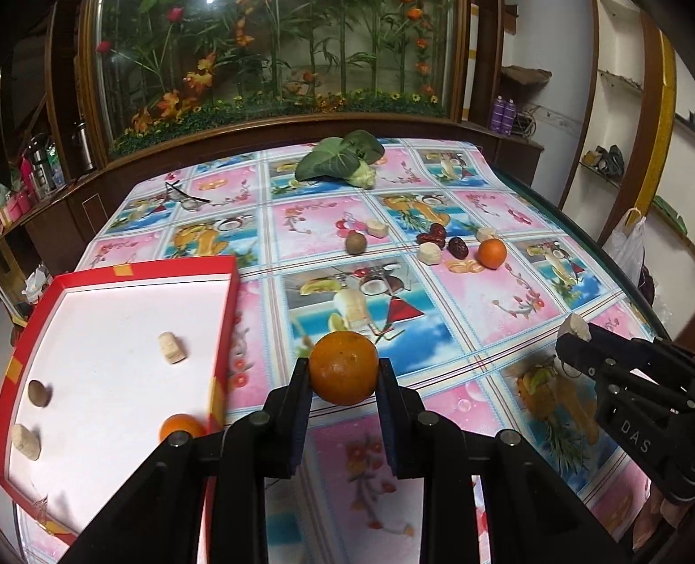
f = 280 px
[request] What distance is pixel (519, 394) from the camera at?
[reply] Roughly 0.161 m.
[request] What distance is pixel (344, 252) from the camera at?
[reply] Roughly 0.275 m.
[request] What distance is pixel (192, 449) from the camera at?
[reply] Roughly 0.060 m.
